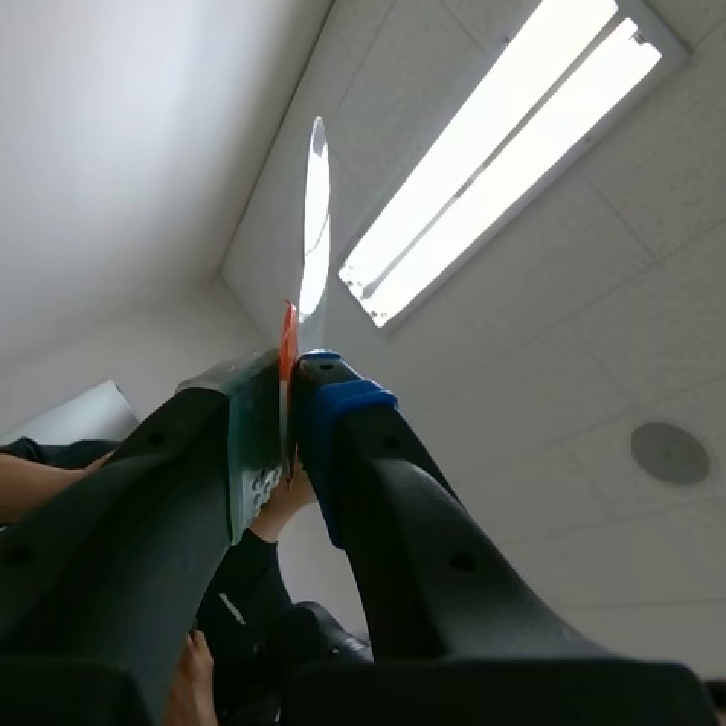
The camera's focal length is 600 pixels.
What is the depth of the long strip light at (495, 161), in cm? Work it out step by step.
True size ≈ 21.9 cm
Endpoints: (454, 119), (524, 191)
Size in the image = √((524 - 454)² + (191 - 119)²) = 100 px
Distance = focal length × true size / size in the image = 600 × 21.9 / 100 = 131.4 cm
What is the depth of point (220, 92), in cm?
150.6
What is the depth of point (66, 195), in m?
1.519
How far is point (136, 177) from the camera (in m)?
1.622
